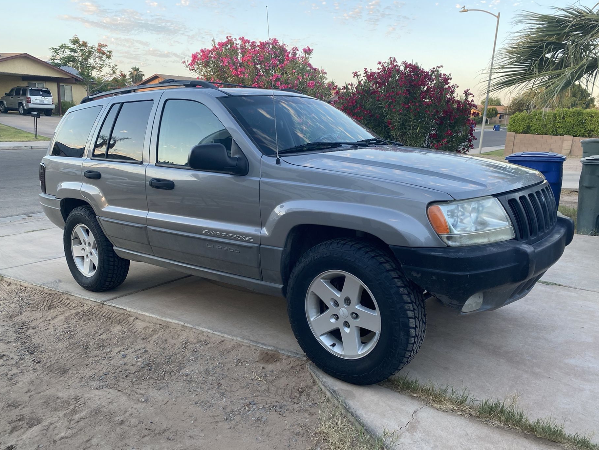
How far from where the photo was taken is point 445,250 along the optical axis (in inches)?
112

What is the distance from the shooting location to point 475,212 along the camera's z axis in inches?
116

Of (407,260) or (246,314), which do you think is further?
(246,314)

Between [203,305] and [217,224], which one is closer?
[217,224]

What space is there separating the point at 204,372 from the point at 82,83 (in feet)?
152

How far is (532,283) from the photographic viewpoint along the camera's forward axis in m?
3.42

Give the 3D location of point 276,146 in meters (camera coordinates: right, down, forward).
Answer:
(-0.16, -0.53, 3.66)

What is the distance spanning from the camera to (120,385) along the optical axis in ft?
11.1

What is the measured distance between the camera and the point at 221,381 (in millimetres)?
3392

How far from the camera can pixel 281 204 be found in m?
3.38

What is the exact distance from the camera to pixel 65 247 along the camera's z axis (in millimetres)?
5149

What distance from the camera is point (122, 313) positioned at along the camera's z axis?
4519 mm

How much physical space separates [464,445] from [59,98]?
4588 cm

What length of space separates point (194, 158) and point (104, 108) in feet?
5.99

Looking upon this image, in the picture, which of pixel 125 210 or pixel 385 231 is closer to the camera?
pixel 385 231

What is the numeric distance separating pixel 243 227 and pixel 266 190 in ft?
1.06

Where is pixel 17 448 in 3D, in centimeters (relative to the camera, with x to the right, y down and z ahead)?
(-146, 115, 274)

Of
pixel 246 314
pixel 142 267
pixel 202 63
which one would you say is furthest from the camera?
pixel 202 63

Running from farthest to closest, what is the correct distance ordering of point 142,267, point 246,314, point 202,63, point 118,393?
1. point 202,63
2. point 142,267
3. point 246,314
4. point 118,393

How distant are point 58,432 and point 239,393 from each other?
1014mm

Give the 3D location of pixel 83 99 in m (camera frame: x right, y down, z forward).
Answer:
(-2.11, -1.23, 5.20)

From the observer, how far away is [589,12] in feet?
29.2

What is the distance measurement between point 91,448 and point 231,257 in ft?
4.87
